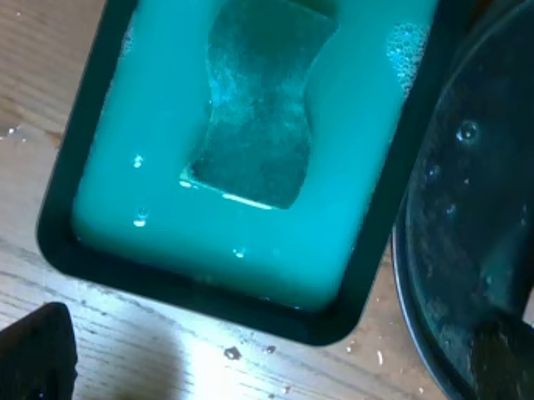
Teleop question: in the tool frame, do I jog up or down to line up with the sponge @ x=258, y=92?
down
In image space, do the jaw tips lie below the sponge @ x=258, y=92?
yes
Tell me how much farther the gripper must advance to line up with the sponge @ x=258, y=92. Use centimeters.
19.9
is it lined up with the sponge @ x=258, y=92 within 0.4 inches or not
no
